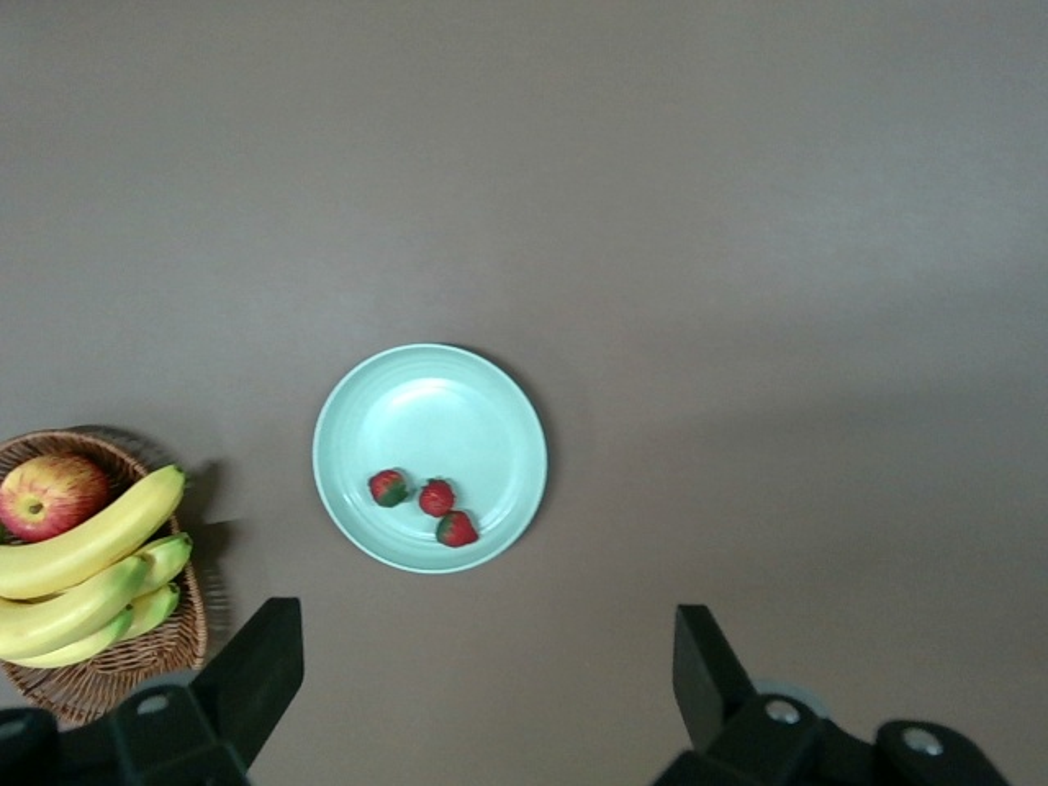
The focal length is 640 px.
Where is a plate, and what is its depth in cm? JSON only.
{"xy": [431, 410], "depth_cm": 55.2}
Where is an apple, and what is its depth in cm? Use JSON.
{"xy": [53, 492], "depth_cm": 50.7}
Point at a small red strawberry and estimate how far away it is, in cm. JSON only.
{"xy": [387, 487], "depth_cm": 53.5}
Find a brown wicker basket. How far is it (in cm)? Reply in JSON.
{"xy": [82, 691], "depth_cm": 58.5}
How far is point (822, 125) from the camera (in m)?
0.512
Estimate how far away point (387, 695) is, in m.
0.590
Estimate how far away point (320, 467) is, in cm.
54.3
